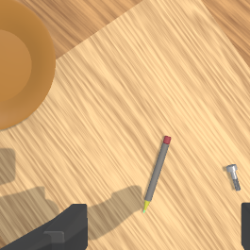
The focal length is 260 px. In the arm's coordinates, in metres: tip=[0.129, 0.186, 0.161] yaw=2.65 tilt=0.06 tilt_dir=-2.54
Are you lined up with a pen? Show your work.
Pen: at (157, 172)
Where the gripper would land: (160, 177)
Gap right in the image ≈ -0.003 m
Gap up in the image ≈ 0.006 m
Image right, in the arm's axes = (cos(yaw), sin(yaw)) = (cos(2.65), sin(2.65)) = (-0.882, 0.472)
Image up, in the arm's axes = (-sin(yaw), cos(yaw)) = (-0.472, -0.882)
Move = gap right × image right + gap up × image up = -0.003 × (-0.882, 0.472) + 0.006 × (-0.472, -0.882) = (0.000, -0.007) m
Target = tip + move = (0.129, 0.186) + (0.000, -0.007) = (0.129, 0.179) m
Length of the move = √(0.000² + (-0.007)²) = 0.007 m
Lined up (within 0.02 m)? 0.007 < 0.02, so yes
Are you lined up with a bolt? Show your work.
Bolt: at (234, 175)
Where the gripper would land: (160, 177)
Gap right in the image ≈ 0.080 m
Gap up in the image ≈ 0.001 m
Image right, in the arm's axes = (cos(yaw), sin(yaw)) = (cos(2.65), sin(2.65)) = (-0.882, 0.472)
Image up, in the arm's axes = (-sin(yaw), cos(yaw)) = (-0.472, -0.882)
Move = gap right × image right + gap up × image up = 0.080 × (-0.882, 0.472) + 0.001 × (-0.472, -0.882) = (-0.071, 0.037) m
Target = tip + move = (0.129, 0.186) + (-0.071, 0.037) = (0.058, 0.223) m
Length of the move = √((-0.071)² + 0.037²) = 0.080 m
Lined up (within 0.02 m)? 0.080 ≥ 0.02, so no
